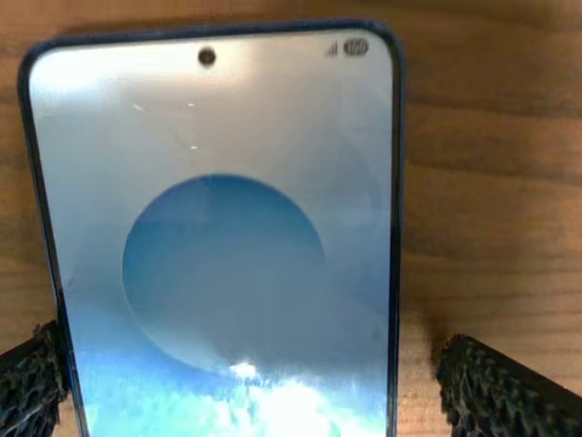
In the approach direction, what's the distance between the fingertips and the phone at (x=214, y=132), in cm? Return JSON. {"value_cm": 0.9}
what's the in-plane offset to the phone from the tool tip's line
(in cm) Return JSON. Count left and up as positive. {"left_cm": 0.8, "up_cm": 5.3}
